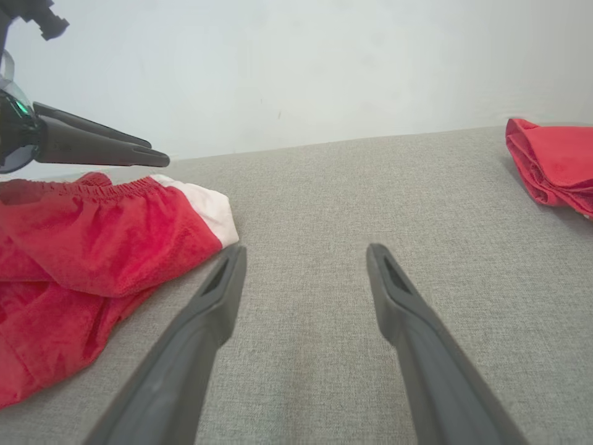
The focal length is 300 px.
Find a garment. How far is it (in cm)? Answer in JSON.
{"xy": [60, 252], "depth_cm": 17.3}
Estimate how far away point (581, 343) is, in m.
0.154
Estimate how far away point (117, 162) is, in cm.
21.8
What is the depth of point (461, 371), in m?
0.065
